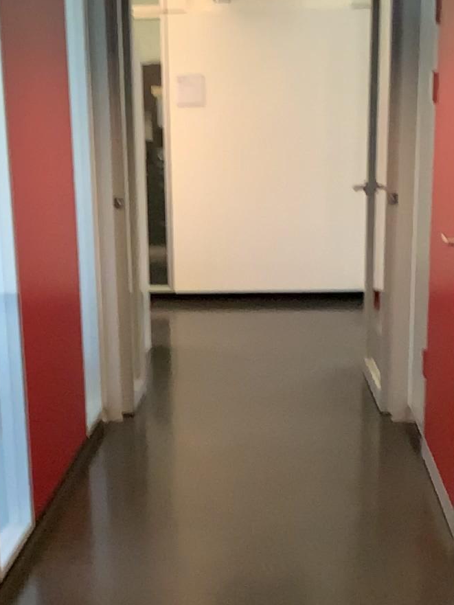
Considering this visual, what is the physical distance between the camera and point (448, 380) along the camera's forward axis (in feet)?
12.5

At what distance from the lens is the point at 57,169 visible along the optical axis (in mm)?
4510

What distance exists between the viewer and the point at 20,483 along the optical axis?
389cm

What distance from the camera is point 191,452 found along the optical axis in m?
4.80

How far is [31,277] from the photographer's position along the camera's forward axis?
4.03 metres

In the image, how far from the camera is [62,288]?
4.63m

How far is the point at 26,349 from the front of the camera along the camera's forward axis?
12.9ft

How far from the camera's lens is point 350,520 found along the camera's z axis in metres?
4.01

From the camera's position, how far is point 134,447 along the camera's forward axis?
488 cm
